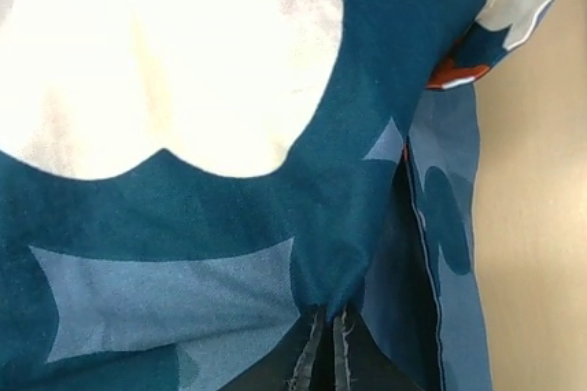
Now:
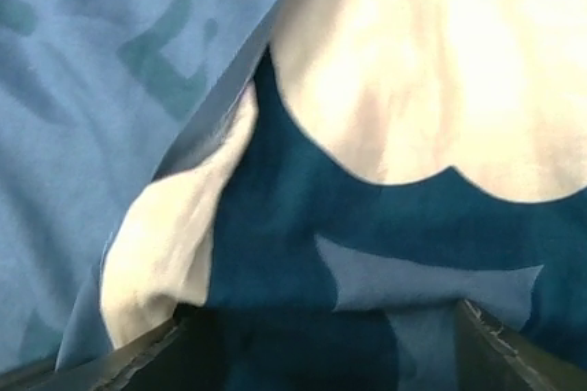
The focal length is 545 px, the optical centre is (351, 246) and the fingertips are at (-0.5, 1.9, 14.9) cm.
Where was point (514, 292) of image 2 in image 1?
[272, 272]
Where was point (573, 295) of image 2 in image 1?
[316, 265]
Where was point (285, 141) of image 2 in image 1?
out of view
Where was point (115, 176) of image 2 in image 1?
out of view
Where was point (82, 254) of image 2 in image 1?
out of view
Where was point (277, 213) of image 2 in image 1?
out of view
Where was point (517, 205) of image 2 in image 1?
[248, 180]
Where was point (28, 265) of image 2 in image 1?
out of view
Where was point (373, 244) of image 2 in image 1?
[100, 245]
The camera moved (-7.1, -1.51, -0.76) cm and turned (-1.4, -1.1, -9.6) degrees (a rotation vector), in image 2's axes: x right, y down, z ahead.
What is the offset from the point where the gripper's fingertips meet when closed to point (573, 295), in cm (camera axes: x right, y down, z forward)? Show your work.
Match in image 1: (316, 265)
Lens distortion: small
Without the rotation = (316, 265) rotated by (1.4, 1.1, 9.6) degrees = (325, 247)
Disparity in x = 325 - 573 = -248 px
Pixels from centre = 325 - 351 = -26 px
Depth = (focal length * move right - pixels from centre * move ahead) / disparity = (545 * (-7.1) - (-26) * (-0.76)) / (-248) = (-3869.5 - 19.76) / (-248) = -3889.26 / (-248) = 15.7 cm
Right of the camera = (x - centre x) * depth / focal length = (573 - 351) * 15.7 / 545 = 6.4 cm
Down from the camera = (y - centre y) * depth / focal length = (295 - 246) * 15.7 / 545 = 1.4 cm
Offset = (right, down, depth) - fingertips = (6.4, 1.4, 15.7) - (-0.5, 1.9, 14.9) = (6.9, -0.5, 0.8) cm
Between the fingers? no
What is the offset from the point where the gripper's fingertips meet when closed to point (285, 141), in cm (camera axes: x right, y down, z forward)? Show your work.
Match in image 1: out of view, so can't triangulate
Depth by eye: about 14.5 cm
Right of the camera = (x - centre x) * depth / focal length = (285 - 351) * 14.5 / 545 = -1.8 cm
Down from the camera = (y - centre y) * depth / focal length = (141 - 246) * 14.5 / 545 = -2.8 cm
Offset = (right, down, depth) - fingertips = (-1.8, -2.8, 14.5) - (-0.5, 1.9, 14.9) = (-1.3, -4.7, -0.4) cm
Between the fingers? no
